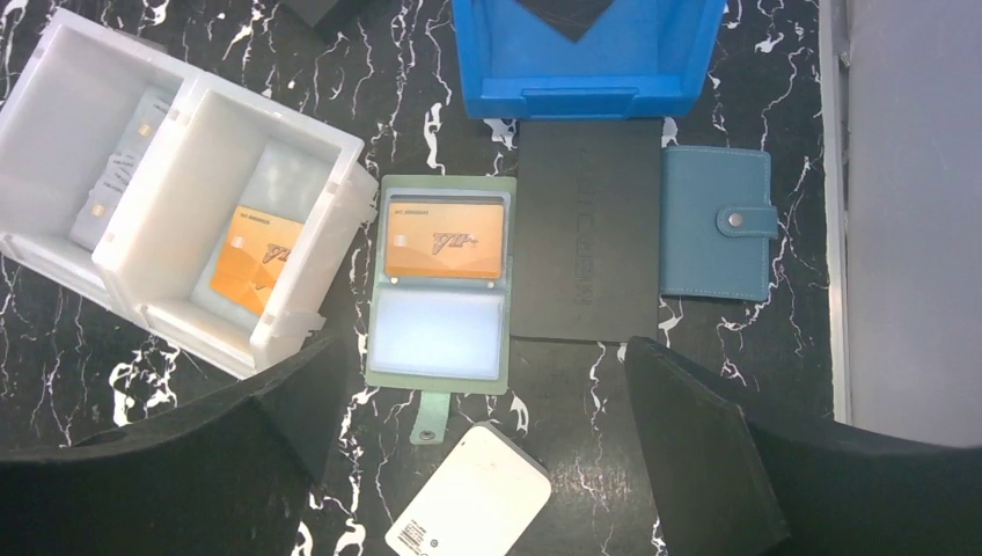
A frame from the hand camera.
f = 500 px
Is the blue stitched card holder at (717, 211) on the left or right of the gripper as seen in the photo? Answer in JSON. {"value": "right"}
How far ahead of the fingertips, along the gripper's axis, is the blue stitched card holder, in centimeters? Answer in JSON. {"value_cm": 17}
